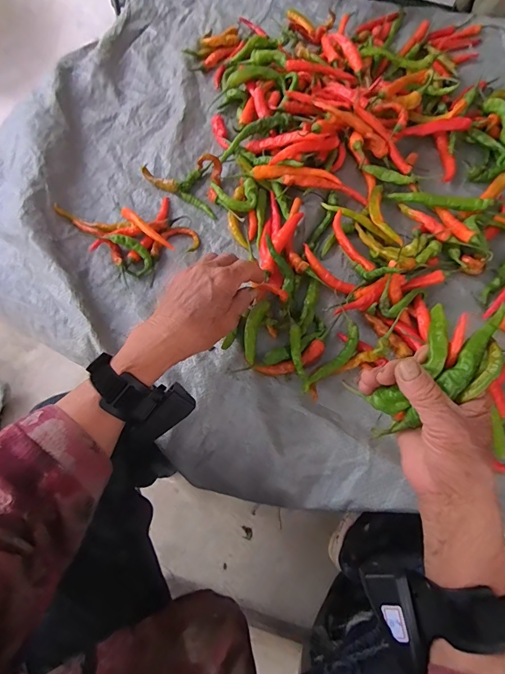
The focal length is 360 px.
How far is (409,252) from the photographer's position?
433mm

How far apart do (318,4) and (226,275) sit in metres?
0.68

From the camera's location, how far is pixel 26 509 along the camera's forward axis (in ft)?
0.88

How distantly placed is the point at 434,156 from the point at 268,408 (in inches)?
17.23

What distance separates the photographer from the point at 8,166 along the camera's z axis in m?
0.54

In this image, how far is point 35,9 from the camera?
120.5 centimetres

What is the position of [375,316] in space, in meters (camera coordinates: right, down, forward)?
(0.142, -0.024, 0.420)

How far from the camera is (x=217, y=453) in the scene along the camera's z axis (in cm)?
38.1

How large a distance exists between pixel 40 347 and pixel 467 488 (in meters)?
0.97

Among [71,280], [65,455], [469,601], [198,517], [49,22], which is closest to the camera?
[469,601]

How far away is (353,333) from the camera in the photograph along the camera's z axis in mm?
399

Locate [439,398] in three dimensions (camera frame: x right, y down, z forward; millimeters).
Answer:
(130, 43, 254)

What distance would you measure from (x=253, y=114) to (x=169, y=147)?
0.430 ft

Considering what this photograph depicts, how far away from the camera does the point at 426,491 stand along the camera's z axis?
27.4cm

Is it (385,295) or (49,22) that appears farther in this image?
(49,22)

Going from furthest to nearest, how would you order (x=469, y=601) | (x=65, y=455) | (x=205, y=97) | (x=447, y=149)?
(x=205, y=97) → (x=447, y=149) → (x=65, y=455) → (x=469, y=601)

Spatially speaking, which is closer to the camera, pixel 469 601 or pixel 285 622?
pixel 469 601

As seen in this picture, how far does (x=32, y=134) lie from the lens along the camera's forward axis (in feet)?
1.68

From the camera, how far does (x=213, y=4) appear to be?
0.70m

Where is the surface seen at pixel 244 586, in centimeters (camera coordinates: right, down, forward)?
(-1.6, 47.5, 69.3)

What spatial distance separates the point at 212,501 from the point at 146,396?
501 mm

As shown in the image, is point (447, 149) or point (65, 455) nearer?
point (65, 455)

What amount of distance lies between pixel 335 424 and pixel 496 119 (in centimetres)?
47.2
